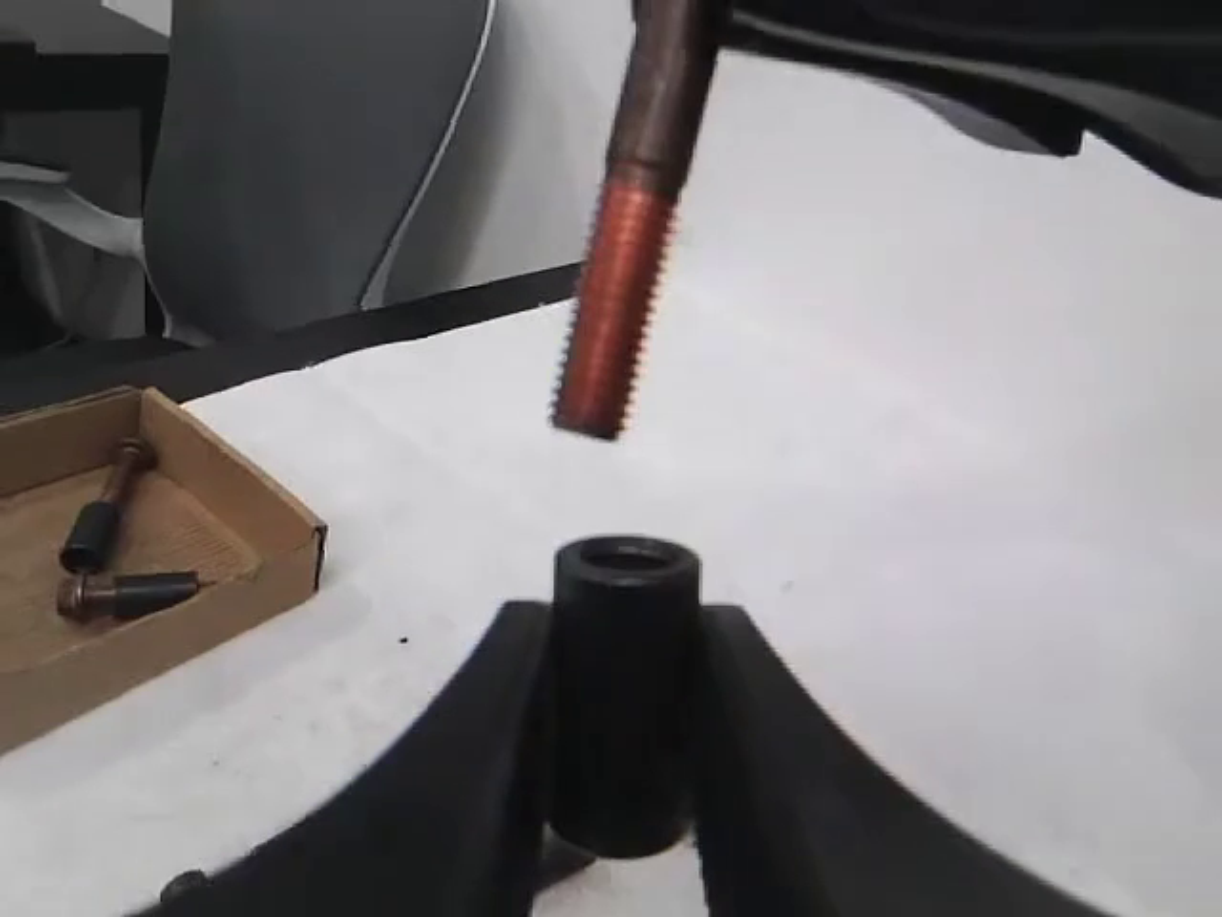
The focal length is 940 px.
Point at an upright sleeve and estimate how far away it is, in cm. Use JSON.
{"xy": [627, 709], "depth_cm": 10.4}
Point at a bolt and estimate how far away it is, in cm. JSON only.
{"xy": [623, 285], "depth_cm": 10.3}
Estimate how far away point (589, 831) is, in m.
0.108
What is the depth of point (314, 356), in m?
0.661
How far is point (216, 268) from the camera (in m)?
1.139
